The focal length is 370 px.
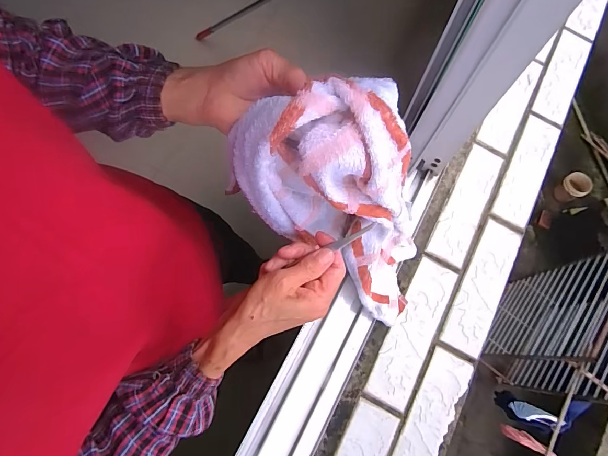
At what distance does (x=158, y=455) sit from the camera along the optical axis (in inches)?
12.43

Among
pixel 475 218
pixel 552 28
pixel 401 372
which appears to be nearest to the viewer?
pixel 552 28

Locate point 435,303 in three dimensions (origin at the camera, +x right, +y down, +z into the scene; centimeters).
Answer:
(17.7, 10.2, 49.6)

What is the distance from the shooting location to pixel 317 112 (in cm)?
24.6

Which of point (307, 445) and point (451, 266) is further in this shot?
point (451, 266)

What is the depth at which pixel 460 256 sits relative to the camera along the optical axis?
1.691 ft

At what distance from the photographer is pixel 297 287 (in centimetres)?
32.8

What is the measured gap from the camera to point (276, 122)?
0.241m

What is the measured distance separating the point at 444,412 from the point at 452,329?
10.2 centimetres

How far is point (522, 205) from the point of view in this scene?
54.4 centimetres

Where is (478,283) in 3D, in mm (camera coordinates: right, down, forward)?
(240, 76, 508)

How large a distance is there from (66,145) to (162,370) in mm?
199

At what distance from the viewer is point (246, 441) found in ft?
1.254

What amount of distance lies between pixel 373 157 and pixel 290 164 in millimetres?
70

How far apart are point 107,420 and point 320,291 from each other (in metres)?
0.213

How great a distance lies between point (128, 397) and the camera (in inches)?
12.14

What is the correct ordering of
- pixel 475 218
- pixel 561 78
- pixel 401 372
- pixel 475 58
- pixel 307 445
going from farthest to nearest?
pixel 561 78 > pixel 475 218 > pixel 401 372 > pixel 307 445 > pixel 475 58

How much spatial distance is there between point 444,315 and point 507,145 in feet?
0.947

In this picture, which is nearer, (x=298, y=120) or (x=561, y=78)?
(x=298, y=120)

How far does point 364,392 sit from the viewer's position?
455 millimetres

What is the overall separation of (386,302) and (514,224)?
24.3 centimetres

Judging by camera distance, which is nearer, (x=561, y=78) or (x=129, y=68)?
(x=129, y=68)

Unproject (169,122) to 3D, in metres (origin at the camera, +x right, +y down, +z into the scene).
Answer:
(-0.122, -0.096, 0.333)
